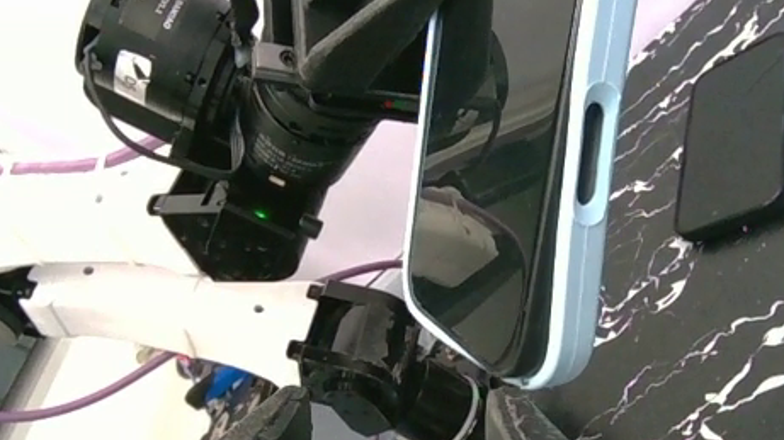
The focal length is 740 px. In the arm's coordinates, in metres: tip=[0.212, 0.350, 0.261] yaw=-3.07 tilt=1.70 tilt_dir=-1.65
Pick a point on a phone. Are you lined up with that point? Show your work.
Phone: pixel (528, 153)
Spot straight below the gripper: below the image
Offset right in the image ≈ 0.047 m
Offset up in the image ≈ 0.034 m
Image right, in the arm's axes = (cos(yaw), sin(yaw)) = (cos(-3.07), sin(-3.07)) = (-0.997, -0.072)
Image up, in the arm's axes = (-sin(yaw), cos(yaw)) = (0.072, -0.997)
Move = offset right · image right + offset up · image up = 0.047 · (-0.997, -0.072) + 0.034 · (0.072, -0.997) = (-0.044, -0.037) m
Goal = tip + move = (0.212, 0.350) + (-0.044, -0.037) = (0.168, 0.313) m
Length of the move = √((-0.044)² + (-0.037)²) = 0.057 m
Lined up (within 0.02 m)? 0.057 ≥ 0.02, so no
